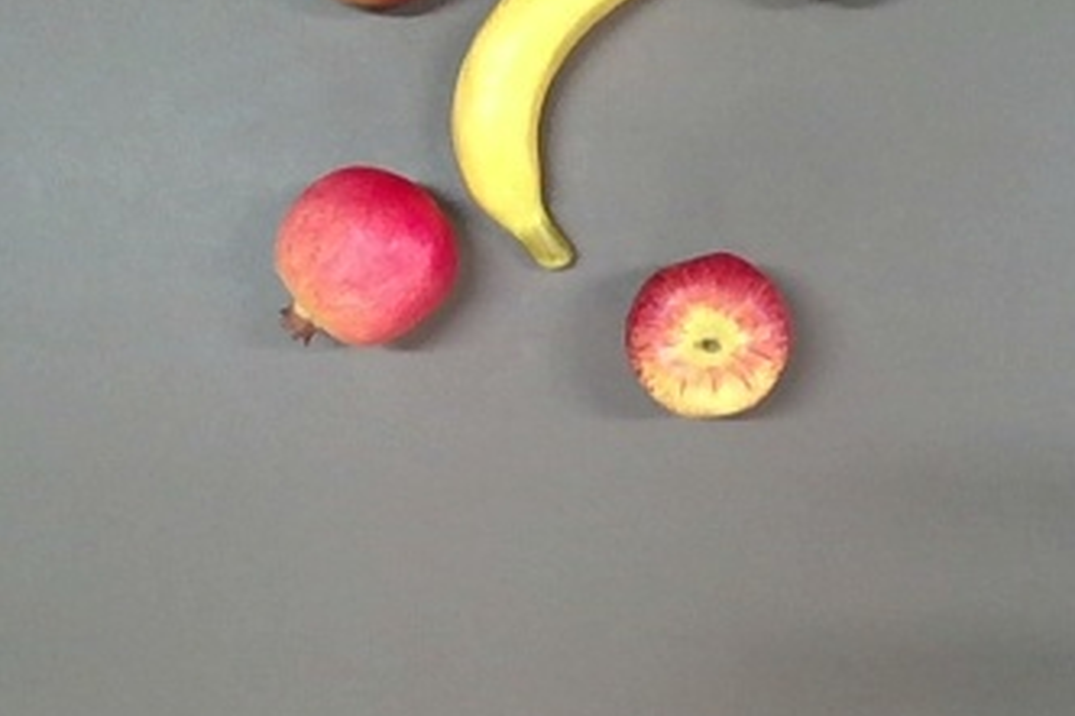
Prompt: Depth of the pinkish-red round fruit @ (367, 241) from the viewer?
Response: 538mm

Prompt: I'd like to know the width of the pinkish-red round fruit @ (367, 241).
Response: 79mm

